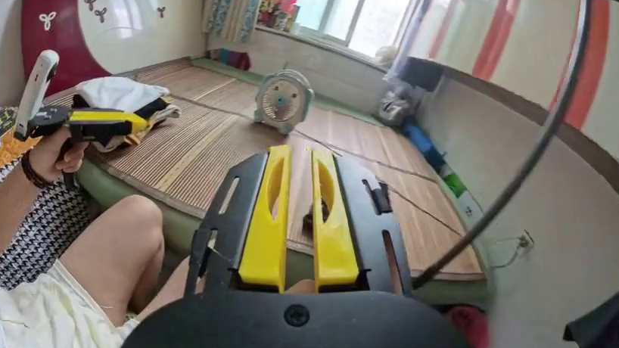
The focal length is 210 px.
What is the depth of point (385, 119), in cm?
204.2
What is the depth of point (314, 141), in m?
1.292
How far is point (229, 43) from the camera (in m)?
2.079
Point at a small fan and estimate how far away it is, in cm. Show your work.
Location: (284, 98)
Opposite edges: (272, 126), (295, 71)
Size in pixels = sqrt((295 - 272)**2 + (126 - 71)**2) = 60 px
Actual size ~ 34.5 cm
Distance = focal length * actual size / size in pixels = 210 * 34.5 / 60 = 120.8 cm
